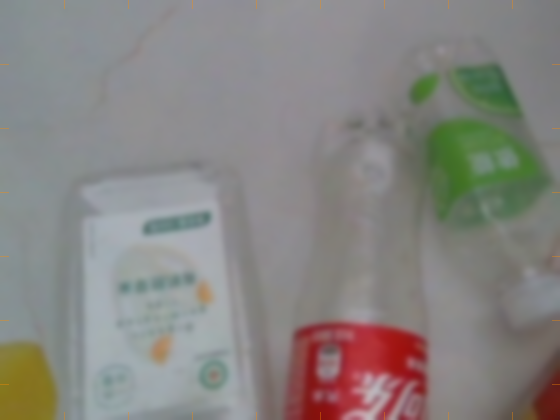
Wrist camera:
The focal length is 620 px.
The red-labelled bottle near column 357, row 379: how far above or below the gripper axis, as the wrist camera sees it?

121 mm down

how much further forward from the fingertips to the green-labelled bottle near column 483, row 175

203 mm

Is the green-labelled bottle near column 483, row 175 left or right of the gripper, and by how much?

64 mm to the right

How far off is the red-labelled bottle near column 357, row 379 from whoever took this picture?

247 mm

